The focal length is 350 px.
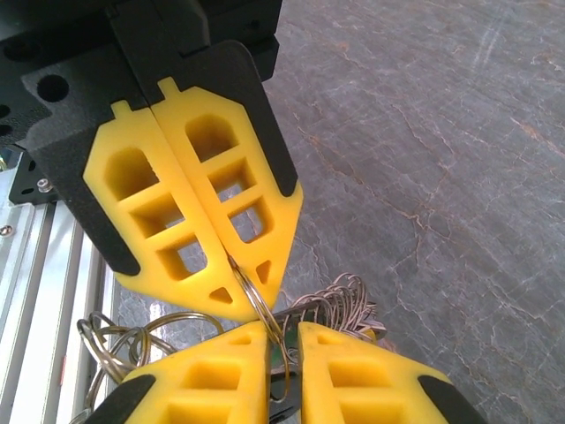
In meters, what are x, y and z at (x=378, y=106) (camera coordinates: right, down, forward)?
(0.099, -0.110, 0.369)

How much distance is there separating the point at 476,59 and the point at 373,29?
0.455 ft

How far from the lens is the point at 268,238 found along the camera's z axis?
0.308ft

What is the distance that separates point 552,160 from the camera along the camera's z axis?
31.0cm

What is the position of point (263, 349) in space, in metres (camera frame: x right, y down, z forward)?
(-0.005, 0.030, 0.075)

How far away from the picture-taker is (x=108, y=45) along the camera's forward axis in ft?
0.26

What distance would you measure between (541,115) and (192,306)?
0.40 meters

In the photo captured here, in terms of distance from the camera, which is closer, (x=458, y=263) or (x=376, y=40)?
(x=458, y=263)

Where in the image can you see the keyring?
(256, 296)

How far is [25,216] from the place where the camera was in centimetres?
30.9

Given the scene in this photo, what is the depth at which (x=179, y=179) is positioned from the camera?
8.3 cm

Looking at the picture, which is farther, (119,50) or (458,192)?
(458,192)

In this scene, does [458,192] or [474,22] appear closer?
[458,192]

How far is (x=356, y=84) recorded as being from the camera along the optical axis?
39.6 cm

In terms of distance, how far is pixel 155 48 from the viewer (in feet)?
0.26

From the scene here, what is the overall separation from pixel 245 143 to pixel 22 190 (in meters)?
0.33

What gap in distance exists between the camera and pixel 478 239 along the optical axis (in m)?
0.27

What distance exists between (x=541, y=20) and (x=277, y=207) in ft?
1.82
